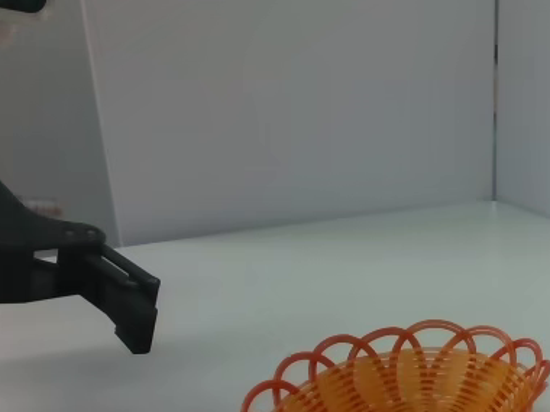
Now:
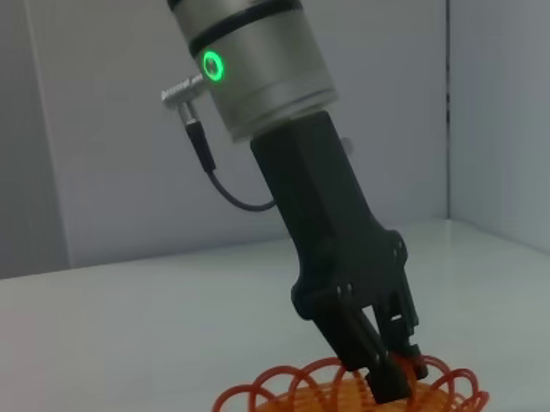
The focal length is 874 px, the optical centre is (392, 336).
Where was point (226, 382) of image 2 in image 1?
[284, 350]
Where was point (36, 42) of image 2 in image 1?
[88, 20]
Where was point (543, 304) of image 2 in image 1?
out of view
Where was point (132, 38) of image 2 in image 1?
[182, 16]
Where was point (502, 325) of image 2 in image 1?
out of view
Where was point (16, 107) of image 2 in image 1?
[66, 87]
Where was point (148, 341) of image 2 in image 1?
[200, 316]
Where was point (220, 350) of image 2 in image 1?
[272, 324]
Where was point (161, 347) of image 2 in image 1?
[213, 321]
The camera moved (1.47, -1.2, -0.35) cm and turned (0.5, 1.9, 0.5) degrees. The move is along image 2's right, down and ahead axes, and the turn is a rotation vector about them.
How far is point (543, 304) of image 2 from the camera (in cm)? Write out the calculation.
Same point in image 1: out of view, so can't triangulate
Depth ~ 67.1 cm
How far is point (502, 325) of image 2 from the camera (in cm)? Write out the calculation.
Same point in image 1: out of view, so can't triangulate
Depth ~ 62.7 cm
